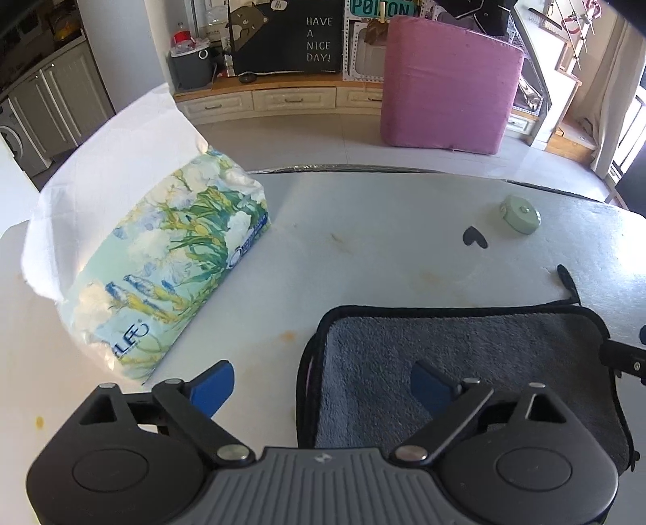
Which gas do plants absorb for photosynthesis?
Carbon dioxide
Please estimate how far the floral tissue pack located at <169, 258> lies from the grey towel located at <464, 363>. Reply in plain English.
Going straight from the floral tissue pack located at <169, 258> to the grey towel located at <464, 363> covers 21.7 cm.
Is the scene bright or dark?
Bright
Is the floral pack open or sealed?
Open, with tissue sticking out
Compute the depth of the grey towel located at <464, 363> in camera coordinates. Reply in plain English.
Looking through the camera, the grey towel located at <464, 363> is about 20.1 cm away.
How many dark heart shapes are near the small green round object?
There is one dark heart shape near it.
